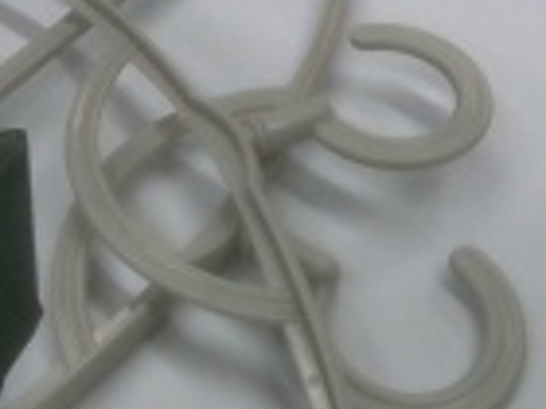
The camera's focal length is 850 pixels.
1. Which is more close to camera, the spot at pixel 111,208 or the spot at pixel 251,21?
spot at pixel 111,208
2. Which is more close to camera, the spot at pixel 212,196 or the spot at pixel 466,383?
spot at pixel 466,383
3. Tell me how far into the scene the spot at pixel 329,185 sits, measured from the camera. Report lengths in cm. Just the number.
27.5
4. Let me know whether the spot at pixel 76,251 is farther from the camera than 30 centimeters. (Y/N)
N
